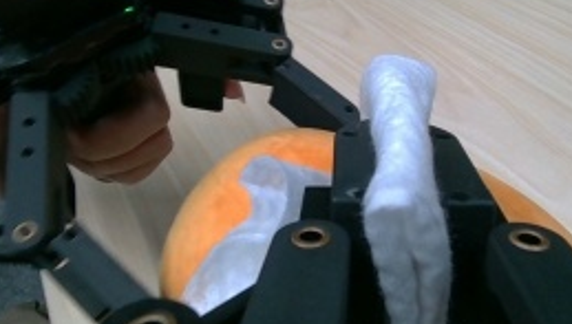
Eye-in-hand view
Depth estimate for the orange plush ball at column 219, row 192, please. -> 12.6 centimeters
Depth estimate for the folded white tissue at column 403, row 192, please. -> 7.2 centimeters
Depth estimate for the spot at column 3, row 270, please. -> 117.3 centimeters
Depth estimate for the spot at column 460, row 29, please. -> 32.6 centimeters
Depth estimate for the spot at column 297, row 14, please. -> 39.1 centimeters
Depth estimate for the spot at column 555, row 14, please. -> 31.2 centimeters
